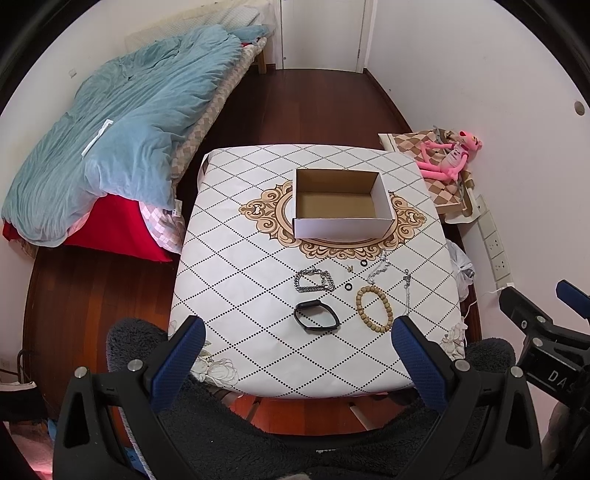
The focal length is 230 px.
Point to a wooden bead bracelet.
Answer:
[373,308]

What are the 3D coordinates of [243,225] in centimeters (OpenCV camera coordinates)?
(-10.8, -5.3, 44.9)

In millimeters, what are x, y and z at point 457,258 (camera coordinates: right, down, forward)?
(624, 29, 720)

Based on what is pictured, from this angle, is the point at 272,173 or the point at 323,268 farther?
the point at 272,173

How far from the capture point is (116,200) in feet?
1.506

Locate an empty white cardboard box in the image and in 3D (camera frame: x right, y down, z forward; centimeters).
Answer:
(341,222), at (7.7, -5.0, 38.2)

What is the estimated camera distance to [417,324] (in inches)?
14.15

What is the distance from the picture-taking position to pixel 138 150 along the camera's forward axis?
39.8 cm

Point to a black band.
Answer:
(316, 315)

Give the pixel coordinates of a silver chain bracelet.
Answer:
(313, 281)

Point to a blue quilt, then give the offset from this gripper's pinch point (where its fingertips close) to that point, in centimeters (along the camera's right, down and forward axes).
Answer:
(122, 140), offset (-42.7, -30.4, 24.9)

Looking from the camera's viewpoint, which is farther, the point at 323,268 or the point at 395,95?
the point at 395,95

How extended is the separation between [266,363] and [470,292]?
908 mm

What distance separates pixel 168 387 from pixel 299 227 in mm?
350

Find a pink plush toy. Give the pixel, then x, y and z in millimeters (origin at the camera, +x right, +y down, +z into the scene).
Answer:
(448, 157), at (653, -403, 753)

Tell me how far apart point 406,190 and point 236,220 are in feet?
1.328

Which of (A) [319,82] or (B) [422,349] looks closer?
(B) [422,349]

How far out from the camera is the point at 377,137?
128.9 cm

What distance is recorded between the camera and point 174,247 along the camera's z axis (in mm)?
607

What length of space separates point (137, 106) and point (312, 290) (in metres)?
0.870

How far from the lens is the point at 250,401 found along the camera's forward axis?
649mm

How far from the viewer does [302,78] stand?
5.634ft

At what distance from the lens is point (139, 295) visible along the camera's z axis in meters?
0.824
